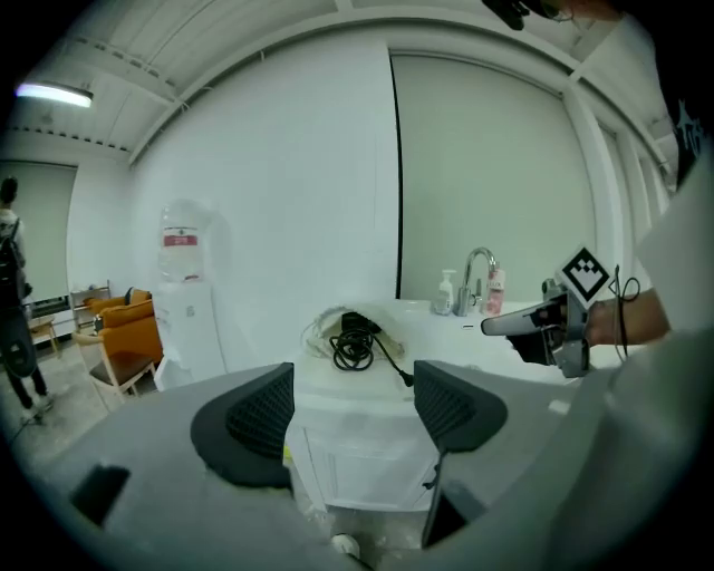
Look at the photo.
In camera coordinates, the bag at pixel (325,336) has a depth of 0.339 meters.
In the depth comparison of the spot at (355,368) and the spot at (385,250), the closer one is the spot at (355,368).
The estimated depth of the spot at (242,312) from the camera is 0.814 meters.
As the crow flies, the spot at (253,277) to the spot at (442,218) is 0.983 meters.
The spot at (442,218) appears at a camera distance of 0.742 meters.
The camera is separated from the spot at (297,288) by 0.737 meters.
